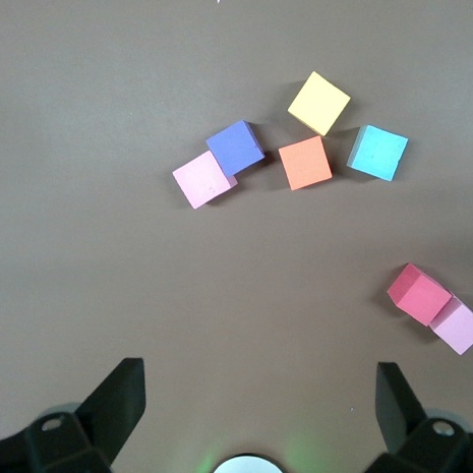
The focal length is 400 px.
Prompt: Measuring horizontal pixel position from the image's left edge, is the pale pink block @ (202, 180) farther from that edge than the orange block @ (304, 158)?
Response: no

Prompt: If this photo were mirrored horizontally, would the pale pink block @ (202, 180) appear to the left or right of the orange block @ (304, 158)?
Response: right

